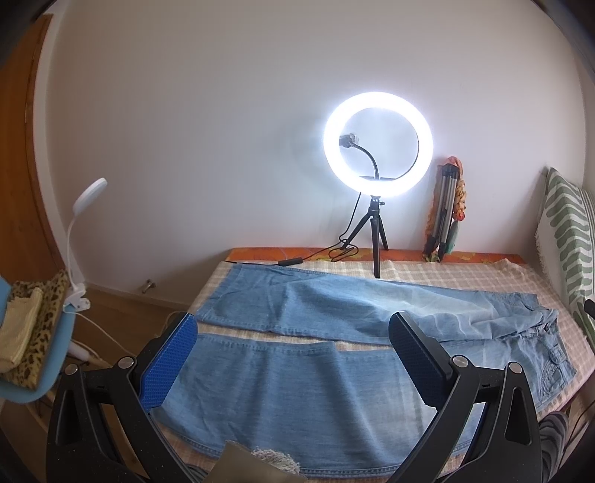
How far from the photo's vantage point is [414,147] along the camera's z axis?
0.55m

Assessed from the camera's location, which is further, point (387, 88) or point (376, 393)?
point (387, 88)

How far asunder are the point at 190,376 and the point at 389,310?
402 millimetres

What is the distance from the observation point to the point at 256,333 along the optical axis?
1.356 feet

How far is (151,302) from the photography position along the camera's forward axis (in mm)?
971

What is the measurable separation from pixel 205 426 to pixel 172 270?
0.75 meters

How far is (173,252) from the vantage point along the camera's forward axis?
0.82 metres

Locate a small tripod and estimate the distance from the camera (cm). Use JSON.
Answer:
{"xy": [375, 224], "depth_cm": 59.3}

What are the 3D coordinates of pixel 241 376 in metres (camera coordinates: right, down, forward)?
(-0.086, 0.212, 0.326)

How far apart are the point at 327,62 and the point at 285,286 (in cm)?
60.4

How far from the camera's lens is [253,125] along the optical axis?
58.0 centimetres

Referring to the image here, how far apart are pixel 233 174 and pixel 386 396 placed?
66.9 cm

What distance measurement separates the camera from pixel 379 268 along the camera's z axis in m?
0.58

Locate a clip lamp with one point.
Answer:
(90, 196)

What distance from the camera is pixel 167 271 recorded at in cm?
86.6

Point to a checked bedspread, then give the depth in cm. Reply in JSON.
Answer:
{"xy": [465, 273], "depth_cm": 54.5}

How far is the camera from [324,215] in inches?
26.77

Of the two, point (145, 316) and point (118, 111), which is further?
point (145, 316)

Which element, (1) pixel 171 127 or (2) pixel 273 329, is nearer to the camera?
(2) pixel 273 329

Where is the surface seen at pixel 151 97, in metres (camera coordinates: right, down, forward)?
(-0.484, -0.510, 0.544)
